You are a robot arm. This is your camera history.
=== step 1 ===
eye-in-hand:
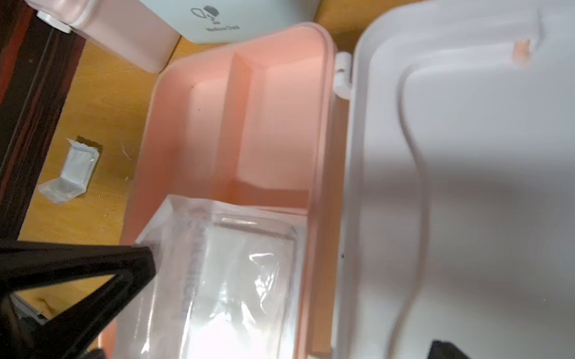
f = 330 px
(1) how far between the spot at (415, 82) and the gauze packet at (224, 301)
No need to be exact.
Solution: 6 inches
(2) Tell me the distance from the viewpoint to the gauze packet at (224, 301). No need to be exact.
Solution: 7 inches
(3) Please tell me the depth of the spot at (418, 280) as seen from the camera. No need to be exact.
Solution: 6 inches
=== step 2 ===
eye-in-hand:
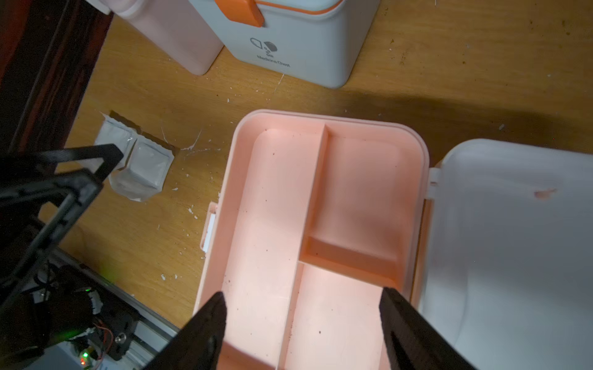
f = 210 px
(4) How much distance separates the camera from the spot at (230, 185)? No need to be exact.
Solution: 7 inches
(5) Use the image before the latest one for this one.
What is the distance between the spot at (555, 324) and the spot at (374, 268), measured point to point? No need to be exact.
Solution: 3 inches
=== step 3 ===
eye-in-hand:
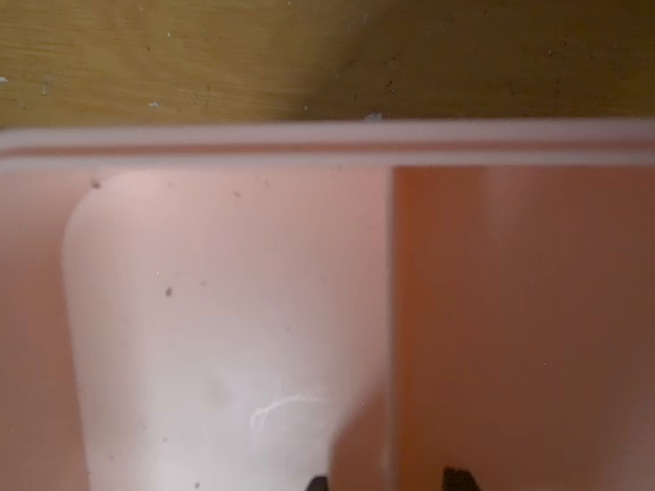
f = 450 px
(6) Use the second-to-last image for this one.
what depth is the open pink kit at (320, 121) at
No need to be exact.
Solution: 7 inches
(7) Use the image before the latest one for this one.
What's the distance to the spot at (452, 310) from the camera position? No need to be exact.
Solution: 6 inches
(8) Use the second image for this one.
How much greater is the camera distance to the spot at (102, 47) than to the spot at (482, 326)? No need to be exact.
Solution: 12 inches
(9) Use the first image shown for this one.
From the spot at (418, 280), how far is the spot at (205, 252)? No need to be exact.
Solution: 4 inches
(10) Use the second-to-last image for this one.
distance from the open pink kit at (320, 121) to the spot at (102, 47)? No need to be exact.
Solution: 23 inches
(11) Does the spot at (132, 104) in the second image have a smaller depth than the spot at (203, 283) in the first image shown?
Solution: no
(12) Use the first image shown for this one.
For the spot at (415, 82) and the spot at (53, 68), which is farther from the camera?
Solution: the spot at (53, 68)
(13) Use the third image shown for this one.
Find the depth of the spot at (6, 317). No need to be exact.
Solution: 4 inches
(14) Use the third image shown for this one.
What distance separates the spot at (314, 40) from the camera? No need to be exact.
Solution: 7 inches
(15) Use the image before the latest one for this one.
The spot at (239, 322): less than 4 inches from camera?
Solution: no
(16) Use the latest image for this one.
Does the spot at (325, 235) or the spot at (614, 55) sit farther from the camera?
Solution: the spot at (614, 55)
